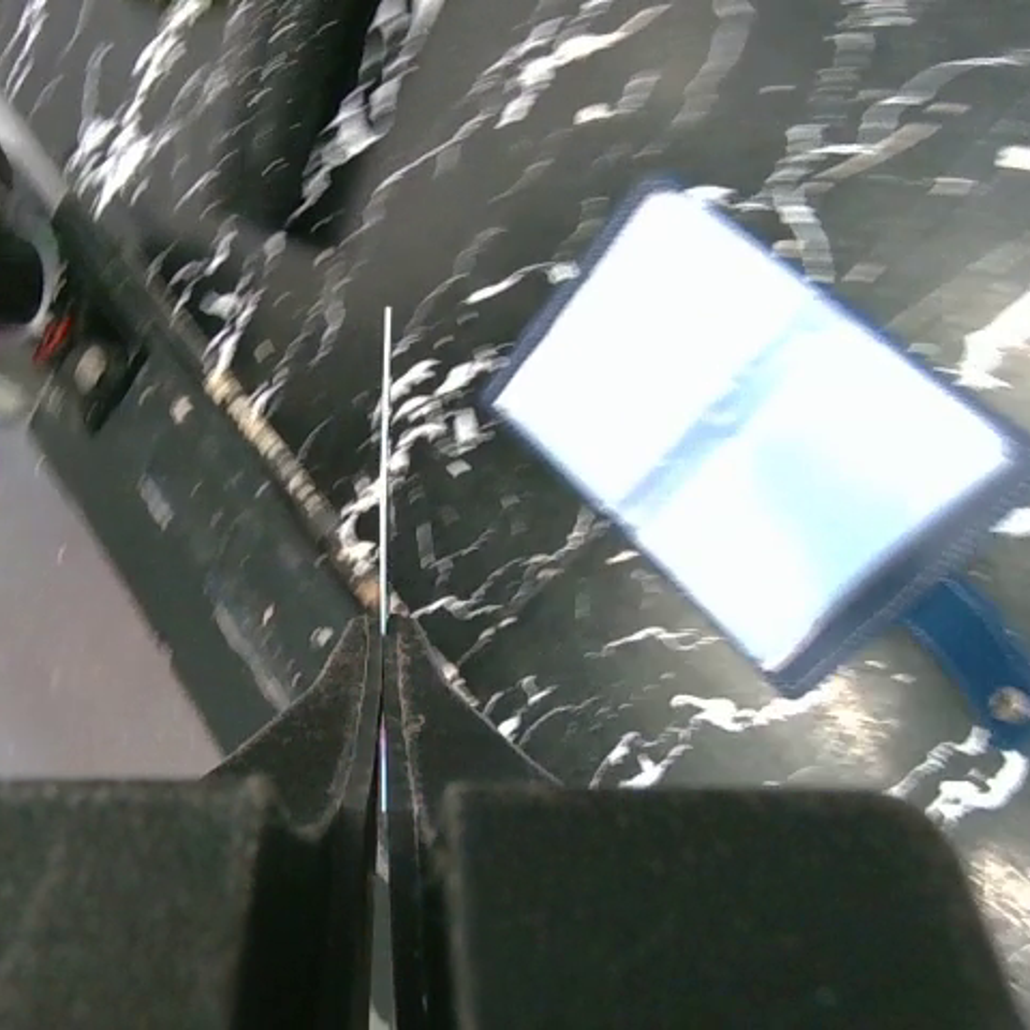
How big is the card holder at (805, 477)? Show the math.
True size ≈ 16.0 cm
Edges: (588, 254), (931, 587)
Size in pixels = √((931 - 588)² + (587 - 254)²) = 478 px
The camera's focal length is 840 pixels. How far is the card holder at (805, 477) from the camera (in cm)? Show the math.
Depth = focal length · true size / size in pixels = 840 · 16.0 / 478 = 28.1 cm
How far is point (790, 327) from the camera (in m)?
0.265
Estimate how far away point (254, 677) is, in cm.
42.0
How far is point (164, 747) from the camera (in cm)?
46.2
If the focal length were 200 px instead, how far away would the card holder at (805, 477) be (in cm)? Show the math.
Depth = focal length · true size / size in pixels = 200 · 16.0 / 478 = 6.7 cm
